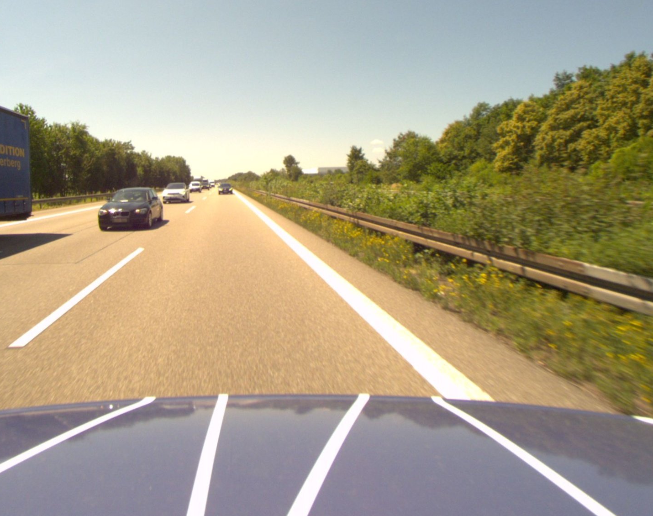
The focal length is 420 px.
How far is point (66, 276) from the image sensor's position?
273 inches

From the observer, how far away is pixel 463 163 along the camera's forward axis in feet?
225

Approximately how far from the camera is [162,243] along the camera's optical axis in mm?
10841

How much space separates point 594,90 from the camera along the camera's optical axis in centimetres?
4961

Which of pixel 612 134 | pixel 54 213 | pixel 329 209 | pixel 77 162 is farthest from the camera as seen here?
pixel 612 134

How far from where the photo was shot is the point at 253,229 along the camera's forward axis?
1390cm

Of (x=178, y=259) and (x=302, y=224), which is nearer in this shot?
(x=178, y=259)

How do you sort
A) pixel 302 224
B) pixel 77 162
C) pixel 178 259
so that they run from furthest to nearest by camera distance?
pixel 77 162 → pixel 302 224 → pixel 178 259

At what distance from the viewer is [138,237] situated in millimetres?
12006

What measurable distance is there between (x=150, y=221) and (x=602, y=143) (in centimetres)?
4624

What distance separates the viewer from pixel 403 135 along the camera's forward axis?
74.3 metres

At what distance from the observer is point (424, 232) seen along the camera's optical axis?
733cm

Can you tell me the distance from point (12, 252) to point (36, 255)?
0.97 meters

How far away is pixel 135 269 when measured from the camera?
7.65 meters

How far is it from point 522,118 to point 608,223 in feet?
197

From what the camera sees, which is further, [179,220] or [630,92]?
[630,92]

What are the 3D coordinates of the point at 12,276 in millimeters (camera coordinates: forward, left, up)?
(6859, 5901, -438)

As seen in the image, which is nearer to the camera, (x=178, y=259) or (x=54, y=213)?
(x=178, y=259)

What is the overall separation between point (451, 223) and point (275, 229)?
25.1ft

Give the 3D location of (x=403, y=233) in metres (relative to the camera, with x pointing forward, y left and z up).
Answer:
(7.84, -1.24, 0.47)

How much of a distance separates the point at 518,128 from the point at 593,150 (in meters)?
12.9

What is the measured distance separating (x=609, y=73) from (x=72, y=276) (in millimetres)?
57004

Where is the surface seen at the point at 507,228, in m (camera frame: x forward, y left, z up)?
(6.09, -2.20, 0.44)
